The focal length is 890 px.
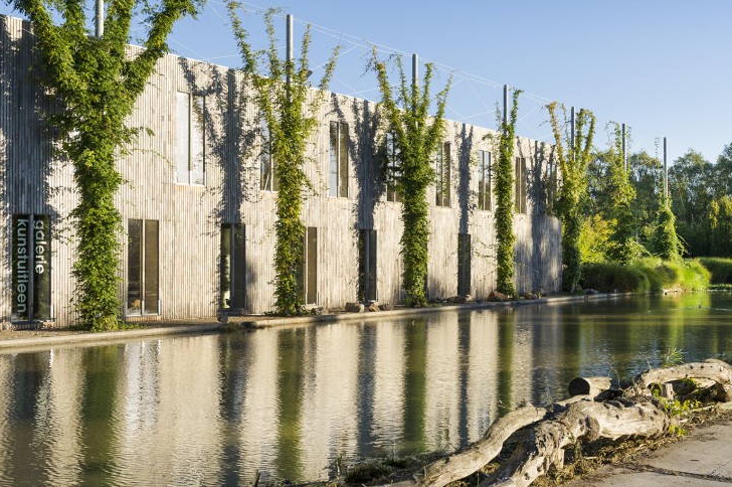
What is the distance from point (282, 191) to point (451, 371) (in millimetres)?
13558

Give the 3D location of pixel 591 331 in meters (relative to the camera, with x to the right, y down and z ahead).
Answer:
(5.18, 2.02, 20.44)

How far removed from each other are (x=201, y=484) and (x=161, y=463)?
808 millimetres

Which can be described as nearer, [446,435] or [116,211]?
[446,435]

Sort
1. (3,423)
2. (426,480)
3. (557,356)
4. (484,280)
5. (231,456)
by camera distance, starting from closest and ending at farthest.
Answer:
(426,480)
(231,456)
(3,423)
(557,356)
(484,280)

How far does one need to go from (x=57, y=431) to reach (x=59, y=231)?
40.9 ft

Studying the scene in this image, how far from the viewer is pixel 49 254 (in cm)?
1988

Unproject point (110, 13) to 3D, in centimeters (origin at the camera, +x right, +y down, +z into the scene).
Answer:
(-565, -507, 1993)

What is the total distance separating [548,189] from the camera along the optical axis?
136ft

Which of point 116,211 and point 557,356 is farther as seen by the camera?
point 116,211

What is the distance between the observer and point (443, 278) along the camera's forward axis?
109 feet

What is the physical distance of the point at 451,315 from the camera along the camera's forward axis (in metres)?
27.3

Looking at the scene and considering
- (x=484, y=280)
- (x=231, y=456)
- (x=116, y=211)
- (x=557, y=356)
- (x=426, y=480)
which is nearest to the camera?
(x=426, y=480)

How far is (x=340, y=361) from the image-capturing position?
14.3 meters

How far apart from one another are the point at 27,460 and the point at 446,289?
26.9 m

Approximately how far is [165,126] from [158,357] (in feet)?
31.1

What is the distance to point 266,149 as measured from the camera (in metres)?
25.7

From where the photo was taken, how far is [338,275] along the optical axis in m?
28.5

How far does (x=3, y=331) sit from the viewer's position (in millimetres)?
18762

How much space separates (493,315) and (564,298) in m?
11.2

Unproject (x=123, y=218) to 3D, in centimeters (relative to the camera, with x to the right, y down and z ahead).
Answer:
(-587, -59, 2172)

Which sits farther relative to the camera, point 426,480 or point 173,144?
point 173,144

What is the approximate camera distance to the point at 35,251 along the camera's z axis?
64.4 ft
